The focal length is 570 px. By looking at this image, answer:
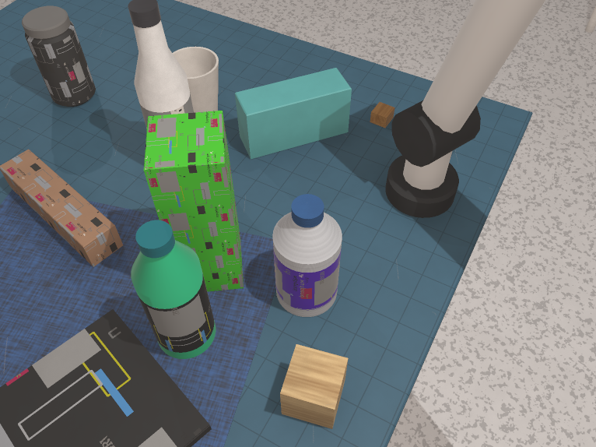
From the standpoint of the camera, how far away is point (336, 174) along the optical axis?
0.745m

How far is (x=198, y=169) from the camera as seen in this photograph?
1.581ft

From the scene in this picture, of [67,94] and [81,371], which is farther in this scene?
[67,94]

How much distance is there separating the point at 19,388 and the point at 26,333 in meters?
0.068

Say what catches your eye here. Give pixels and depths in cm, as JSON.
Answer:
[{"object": "cube", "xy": [313, 385], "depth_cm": 51.3}, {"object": "box", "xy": [62, 207], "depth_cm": 65.8}, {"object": "bottle", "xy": [173, 292], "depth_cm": 49.0}, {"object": "block", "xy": [382, 114], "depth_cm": 79.0}]

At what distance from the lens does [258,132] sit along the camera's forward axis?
73.1 cm

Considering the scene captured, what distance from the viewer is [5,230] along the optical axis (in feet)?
2.258

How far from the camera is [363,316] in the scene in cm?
61.4

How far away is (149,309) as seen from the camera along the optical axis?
512mm

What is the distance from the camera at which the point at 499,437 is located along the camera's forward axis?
1.158 meters

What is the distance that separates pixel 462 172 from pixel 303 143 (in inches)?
8.46

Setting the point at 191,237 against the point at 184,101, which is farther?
the point at 184,101

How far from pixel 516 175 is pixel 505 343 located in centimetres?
54.2

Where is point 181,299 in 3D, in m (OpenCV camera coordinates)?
(-0.102, 0.067, 0.500)

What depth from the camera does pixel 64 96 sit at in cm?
81.1

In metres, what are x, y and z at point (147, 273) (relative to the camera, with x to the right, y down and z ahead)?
(-0.128, 0.043, 0.482)

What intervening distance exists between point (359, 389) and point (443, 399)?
2.366ft

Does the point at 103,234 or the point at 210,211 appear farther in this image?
the point at 103,234
